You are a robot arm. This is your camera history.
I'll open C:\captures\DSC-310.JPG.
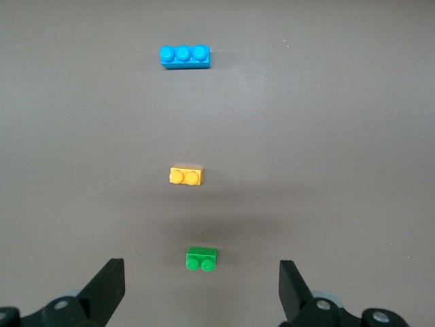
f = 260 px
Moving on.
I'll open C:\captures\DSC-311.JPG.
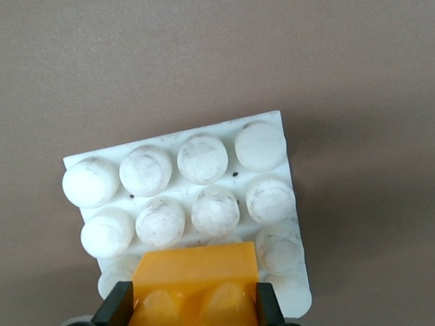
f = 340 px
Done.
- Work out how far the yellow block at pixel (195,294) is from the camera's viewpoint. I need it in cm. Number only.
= 14.5
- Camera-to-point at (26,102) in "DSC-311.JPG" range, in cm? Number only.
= 18.8
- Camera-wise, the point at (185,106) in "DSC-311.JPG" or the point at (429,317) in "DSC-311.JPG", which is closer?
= point at (185,106) in "DSC-311.JPG"
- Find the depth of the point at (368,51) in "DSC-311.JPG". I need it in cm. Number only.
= 18.6
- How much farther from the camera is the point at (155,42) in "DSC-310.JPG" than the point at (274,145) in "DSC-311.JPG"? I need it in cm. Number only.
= 36.5
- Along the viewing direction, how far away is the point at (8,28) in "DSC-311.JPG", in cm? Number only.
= 18.0
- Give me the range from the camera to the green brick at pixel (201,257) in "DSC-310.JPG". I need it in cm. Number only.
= 56.1
